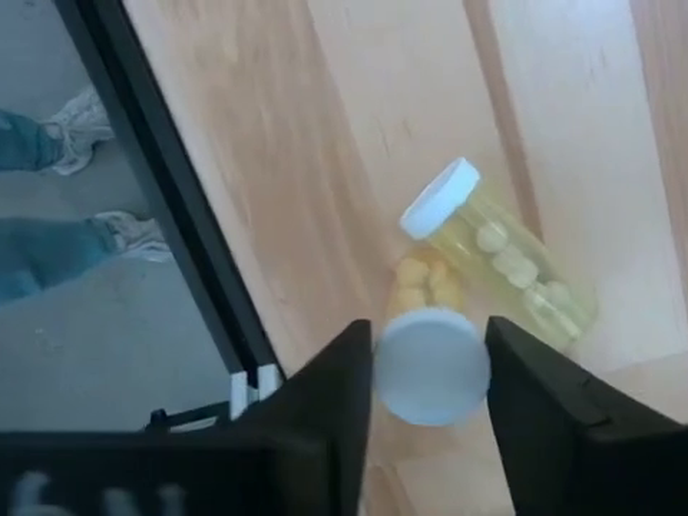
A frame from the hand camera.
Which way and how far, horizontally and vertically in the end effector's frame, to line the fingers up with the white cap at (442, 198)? It's 0.3 inches right and 1.1 inches up.
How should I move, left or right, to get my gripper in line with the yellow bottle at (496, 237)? My answer: right.
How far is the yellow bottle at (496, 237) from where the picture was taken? Its depth is about 6.0 inches.
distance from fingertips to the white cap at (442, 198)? 1.6 inches, roughly.
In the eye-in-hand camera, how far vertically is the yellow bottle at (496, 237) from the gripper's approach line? You need 0.4 inches up.
